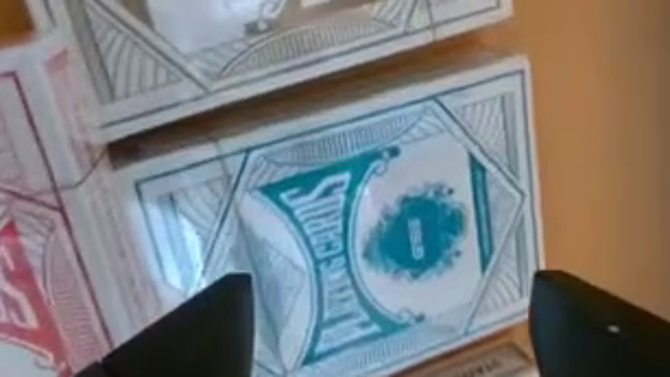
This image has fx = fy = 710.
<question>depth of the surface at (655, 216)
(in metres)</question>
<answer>0.175 metres</answer>
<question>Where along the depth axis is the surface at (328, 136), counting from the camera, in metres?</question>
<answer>0.136 metres</answer>
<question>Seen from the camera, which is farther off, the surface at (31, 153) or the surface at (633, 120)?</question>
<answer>The surface at (633, 120)</answer>
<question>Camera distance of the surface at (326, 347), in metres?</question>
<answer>0.150 metres</answer>
